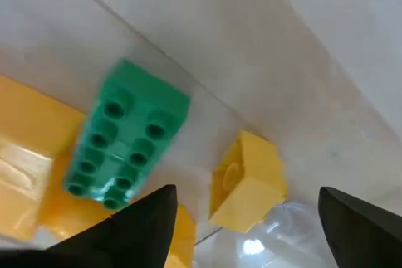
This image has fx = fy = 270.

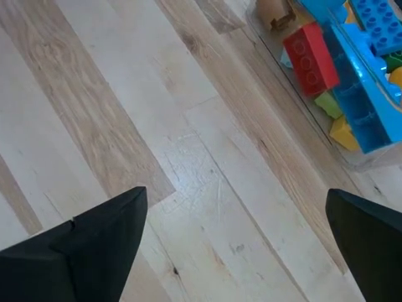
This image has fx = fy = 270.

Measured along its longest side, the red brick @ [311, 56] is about 64 mm.
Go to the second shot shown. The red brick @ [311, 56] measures 37 mm across.
